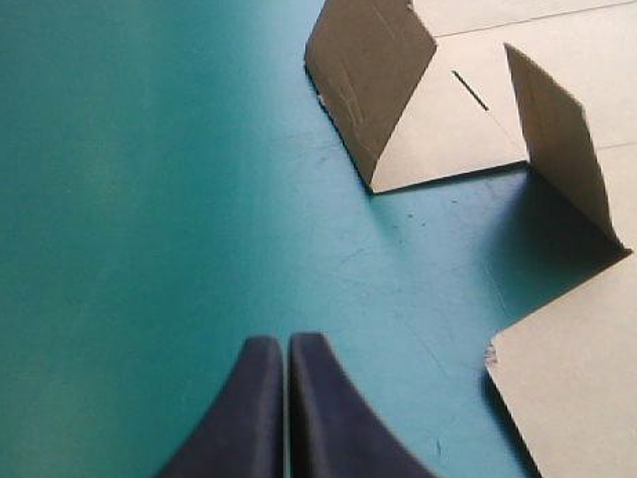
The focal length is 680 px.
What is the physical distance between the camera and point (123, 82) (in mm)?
540

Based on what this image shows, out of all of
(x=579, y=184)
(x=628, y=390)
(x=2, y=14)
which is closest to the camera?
(x=628, y=390)

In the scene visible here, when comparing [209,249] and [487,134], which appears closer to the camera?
[209,249]

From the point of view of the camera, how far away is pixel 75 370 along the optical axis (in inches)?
13.19

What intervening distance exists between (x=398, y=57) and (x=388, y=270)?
0.438 feet

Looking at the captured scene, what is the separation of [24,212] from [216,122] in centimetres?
14.8

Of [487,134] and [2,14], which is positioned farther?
[2,14]

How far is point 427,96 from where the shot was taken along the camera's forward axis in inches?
20.01

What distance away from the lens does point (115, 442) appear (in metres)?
0.306

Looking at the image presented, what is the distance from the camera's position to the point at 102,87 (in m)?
0.536

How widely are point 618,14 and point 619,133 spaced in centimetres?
17.8

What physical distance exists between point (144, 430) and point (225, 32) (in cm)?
39.6

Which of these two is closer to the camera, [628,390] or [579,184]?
[628,390]

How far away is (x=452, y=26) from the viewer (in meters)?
0.585

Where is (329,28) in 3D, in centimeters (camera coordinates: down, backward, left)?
(-15.9, -51.0, -0.8)

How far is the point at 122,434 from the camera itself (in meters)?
0.309

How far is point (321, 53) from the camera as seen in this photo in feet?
1.698

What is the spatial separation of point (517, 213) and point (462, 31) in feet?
0.773

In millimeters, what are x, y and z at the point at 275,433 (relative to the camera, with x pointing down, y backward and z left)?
(26, -92, 6)

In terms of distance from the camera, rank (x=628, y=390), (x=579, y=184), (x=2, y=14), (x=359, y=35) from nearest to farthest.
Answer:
(x=628, y=390), (x=579, y=184), (x=359, y=35), (x=2, y=14)

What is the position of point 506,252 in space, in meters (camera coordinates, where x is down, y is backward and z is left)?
(0.007, -0.386, -0.103)

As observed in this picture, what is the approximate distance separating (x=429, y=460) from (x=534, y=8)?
0.446m

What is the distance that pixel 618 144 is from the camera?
455mm
